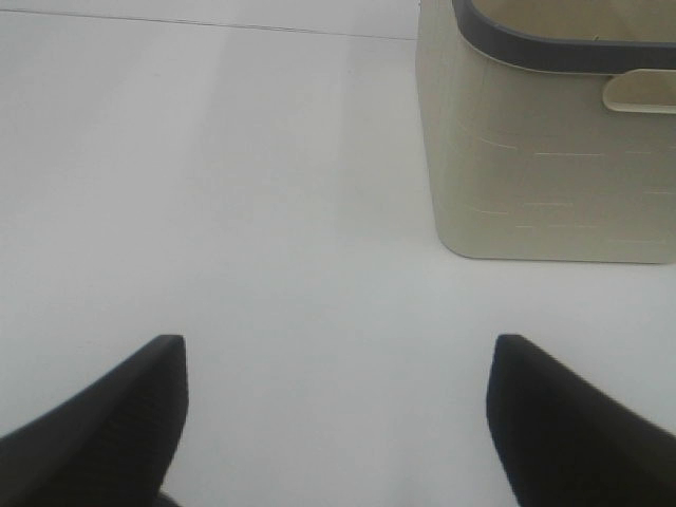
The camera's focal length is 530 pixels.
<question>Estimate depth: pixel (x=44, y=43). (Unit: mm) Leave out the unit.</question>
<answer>658</answer>
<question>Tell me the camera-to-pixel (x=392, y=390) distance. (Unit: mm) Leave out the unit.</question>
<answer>378</answer>
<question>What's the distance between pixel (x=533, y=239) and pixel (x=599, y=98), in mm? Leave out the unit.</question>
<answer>142</answer>
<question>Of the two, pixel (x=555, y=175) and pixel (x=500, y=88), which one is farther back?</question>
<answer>pixel (x=555, y=175)</answer>
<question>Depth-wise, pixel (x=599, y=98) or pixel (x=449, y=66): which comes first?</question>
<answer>pixel (x=599, y=98)</answer>
